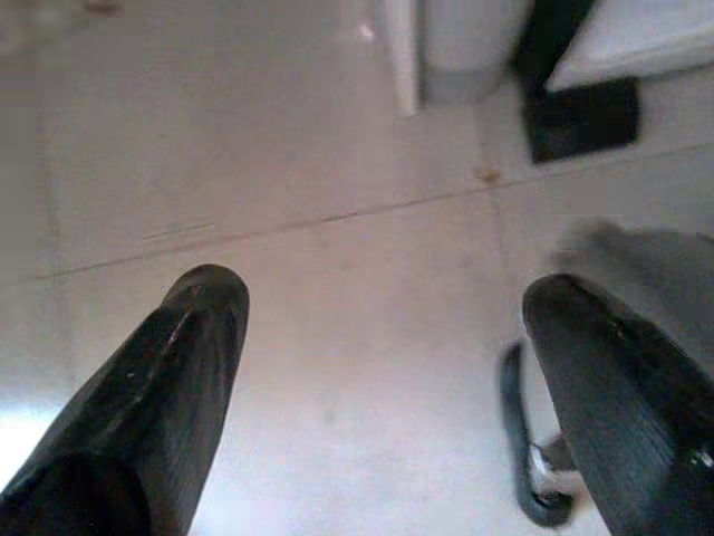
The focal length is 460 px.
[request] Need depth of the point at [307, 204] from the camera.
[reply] 21.7 in
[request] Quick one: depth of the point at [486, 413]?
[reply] 20.5 in
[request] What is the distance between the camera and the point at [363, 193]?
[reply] 21.5 in
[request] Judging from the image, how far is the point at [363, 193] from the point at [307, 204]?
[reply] 2.7 in
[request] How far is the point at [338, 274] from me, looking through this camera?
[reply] 21.5 in
